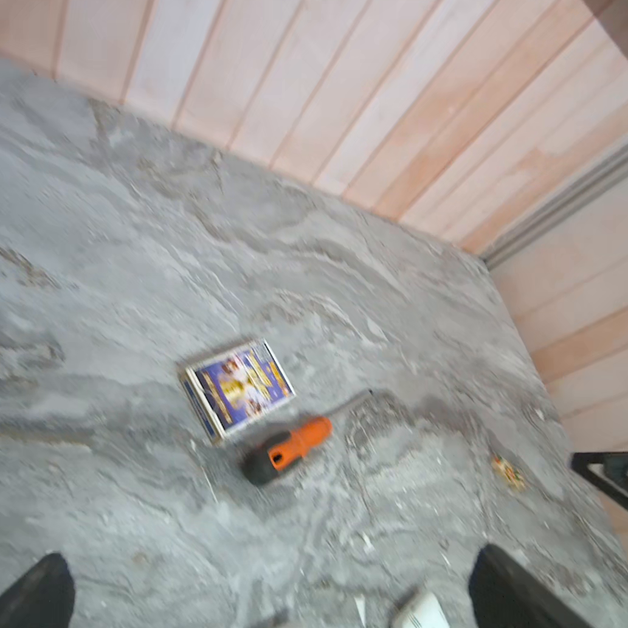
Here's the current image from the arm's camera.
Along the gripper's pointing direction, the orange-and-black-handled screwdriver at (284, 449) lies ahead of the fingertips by 190 mm.
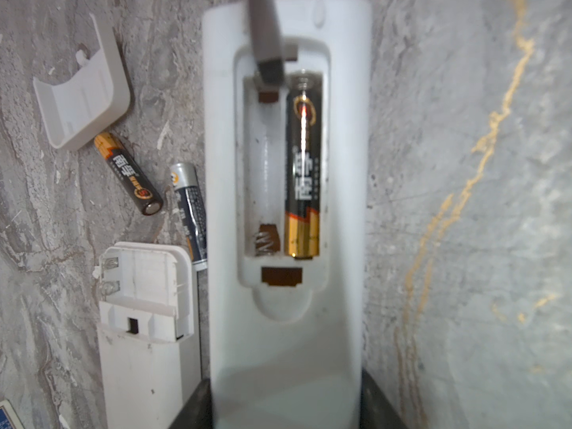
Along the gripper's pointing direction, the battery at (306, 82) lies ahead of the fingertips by 22 mm.
